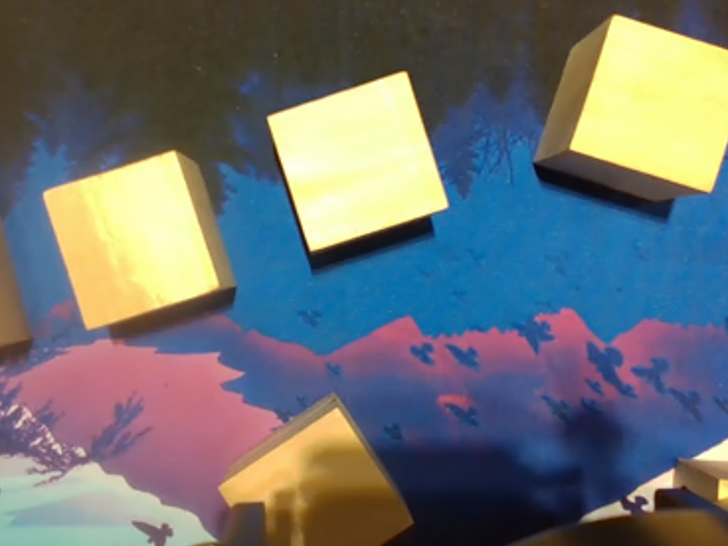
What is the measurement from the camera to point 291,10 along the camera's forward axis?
1.391ft

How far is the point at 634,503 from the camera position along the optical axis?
1.423 feet

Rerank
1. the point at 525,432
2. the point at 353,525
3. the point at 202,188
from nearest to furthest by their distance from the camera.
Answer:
1. the point at 353,525
2. the point at 202,188
3. the point at 525,432

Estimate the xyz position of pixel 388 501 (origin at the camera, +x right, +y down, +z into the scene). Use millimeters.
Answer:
(10, 92, 360)

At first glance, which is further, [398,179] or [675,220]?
[675,220]

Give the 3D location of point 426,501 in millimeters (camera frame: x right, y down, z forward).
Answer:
(30, 109, 427)

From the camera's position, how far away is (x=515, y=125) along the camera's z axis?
1.413 ft

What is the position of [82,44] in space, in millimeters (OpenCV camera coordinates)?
(-133, -108, 418)

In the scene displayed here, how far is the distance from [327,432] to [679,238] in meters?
0.198

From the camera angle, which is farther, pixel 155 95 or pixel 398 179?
pixel 155 95

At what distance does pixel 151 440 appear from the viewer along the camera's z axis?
0.419 metres

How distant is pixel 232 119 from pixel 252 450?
0.509 feet

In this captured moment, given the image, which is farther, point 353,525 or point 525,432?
point 525,432

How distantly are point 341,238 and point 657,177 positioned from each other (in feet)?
0.430

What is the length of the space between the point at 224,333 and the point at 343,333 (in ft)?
0.186

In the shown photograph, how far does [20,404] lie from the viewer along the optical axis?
415mm

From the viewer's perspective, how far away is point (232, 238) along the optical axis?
0.422 meters

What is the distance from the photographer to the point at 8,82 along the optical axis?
0.415 metres

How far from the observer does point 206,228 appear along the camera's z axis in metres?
0.381

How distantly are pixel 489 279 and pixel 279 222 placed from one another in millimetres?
103

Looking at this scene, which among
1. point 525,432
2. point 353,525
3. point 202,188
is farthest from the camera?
point 525,432

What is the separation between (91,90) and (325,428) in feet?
0.645

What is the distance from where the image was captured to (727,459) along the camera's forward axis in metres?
0.436
